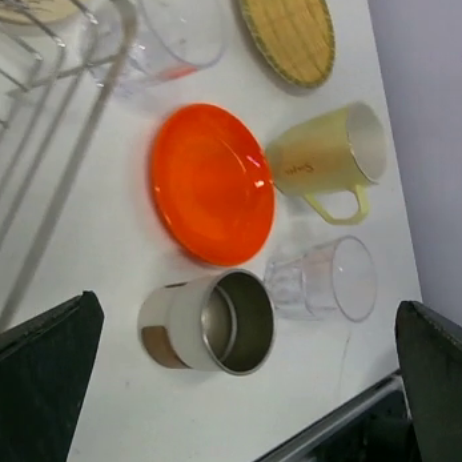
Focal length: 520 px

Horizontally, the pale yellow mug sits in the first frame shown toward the right.
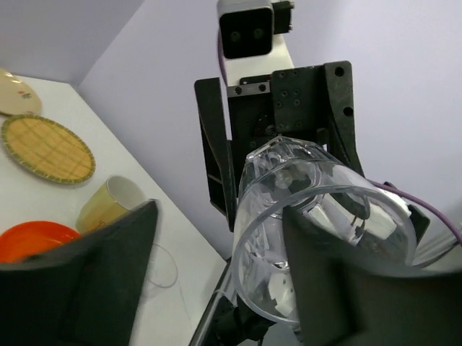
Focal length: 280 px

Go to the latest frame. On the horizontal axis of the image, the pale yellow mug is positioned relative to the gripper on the left.
